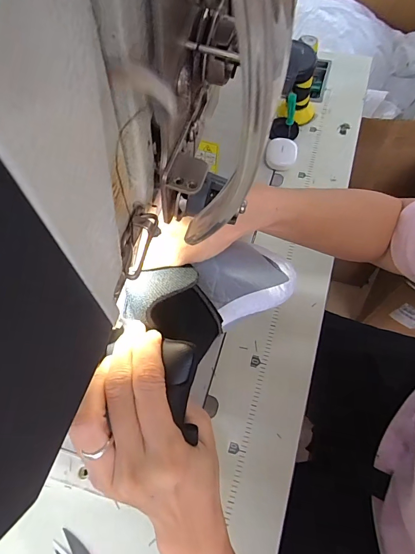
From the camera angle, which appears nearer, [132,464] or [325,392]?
[132,464]

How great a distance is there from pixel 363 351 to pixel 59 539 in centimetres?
48.1

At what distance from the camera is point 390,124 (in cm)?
66.6

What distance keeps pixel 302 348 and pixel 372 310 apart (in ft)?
2.162

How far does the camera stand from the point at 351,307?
1.025 meters

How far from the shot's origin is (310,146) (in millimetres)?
570

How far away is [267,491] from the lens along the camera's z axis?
37.7cm

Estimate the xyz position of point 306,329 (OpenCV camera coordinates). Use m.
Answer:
(0.124, 0.066, 0.444)

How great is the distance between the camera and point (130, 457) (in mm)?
196

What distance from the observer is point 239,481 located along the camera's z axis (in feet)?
1.241

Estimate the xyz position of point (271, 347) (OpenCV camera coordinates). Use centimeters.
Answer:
(8.0, 8.7, 44.0)

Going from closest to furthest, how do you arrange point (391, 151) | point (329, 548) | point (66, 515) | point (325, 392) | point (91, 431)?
point (91, 431), point (66, 515), point (329, 548), point (325, 392), point (391, 151)

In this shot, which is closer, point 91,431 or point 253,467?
point 91,431

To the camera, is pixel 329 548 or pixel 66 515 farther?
pixel 329 548

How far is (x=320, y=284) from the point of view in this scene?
1.516ft

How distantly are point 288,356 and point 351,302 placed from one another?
26.32 inches

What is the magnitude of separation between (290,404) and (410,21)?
1.225m

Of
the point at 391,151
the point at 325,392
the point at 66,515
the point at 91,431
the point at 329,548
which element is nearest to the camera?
the point at 91,431

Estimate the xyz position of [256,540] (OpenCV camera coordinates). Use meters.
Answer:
(0.049, 0.264, 0.356)

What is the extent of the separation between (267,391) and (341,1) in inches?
41.07

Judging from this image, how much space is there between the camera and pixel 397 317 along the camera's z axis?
939mm

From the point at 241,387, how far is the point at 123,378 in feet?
0.804

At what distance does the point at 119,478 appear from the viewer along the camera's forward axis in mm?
198
